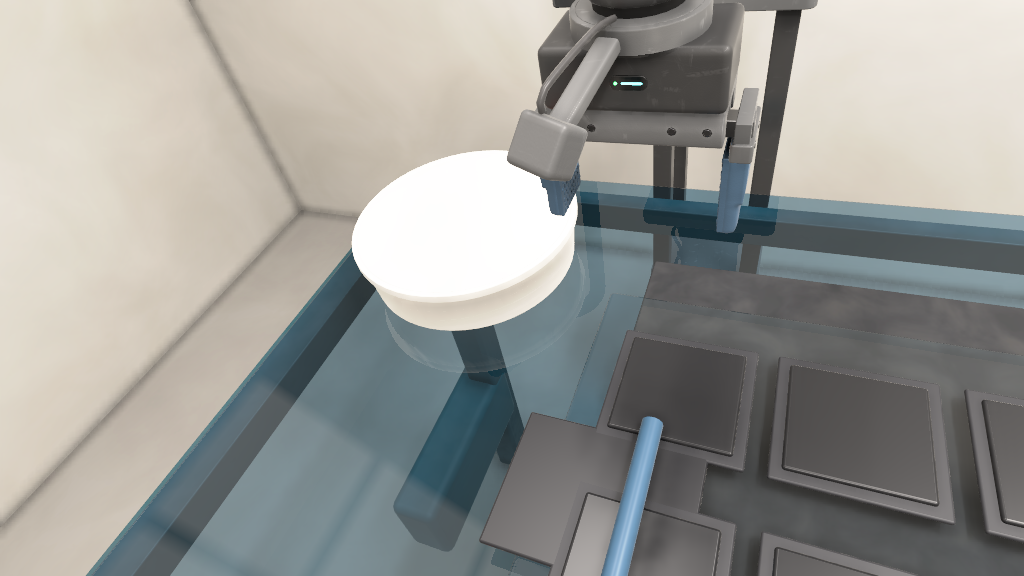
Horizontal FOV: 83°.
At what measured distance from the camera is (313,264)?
6.280ft

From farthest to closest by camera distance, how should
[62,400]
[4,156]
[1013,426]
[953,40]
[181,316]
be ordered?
[181,316] → [62,400] → [4,156] → [953,40] → [1013,426]

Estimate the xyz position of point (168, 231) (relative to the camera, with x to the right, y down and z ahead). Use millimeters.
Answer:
(-1002, -165, 1685)

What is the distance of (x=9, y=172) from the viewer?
130.9cm

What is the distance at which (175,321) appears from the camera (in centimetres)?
174.9

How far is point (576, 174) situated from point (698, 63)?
132 mm

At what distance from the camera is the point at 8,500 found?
1.405 meters

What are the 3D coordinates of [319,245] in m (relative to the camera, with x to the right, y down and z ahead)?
(-0.661, -0.146, 1.983)

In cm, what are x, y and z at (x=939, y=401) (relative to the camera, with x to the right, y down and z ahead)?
(31.0, 8.2, 41.9)

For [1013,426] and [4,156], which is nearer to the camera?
[1013,426]

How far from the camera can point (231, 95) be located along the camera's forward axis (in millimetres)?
1812

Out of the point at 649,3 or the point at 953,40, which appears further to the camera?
the point at 953,40

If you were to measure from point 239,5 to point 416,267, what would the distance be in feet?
4.669

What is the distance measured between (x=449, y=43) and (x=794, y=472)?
131.1cm

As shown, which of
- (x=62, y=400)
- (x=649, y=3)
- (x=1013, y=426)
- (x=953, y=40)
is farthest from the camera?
(x=62, y=400)

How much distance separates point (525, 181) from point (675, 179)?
0.455 m

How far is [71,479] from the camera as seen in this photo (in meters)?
1.462

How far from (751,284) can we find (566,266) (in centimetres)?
18.0

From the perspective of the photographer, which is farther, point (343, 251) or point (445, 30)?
point (343, 251)

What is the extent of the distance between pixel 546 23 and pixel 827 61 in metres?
0.589

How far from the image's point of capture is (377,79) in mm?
1591

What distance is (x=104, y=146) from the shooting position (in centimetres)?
148.8

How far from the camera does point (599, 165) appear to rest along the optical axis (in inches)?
59.96
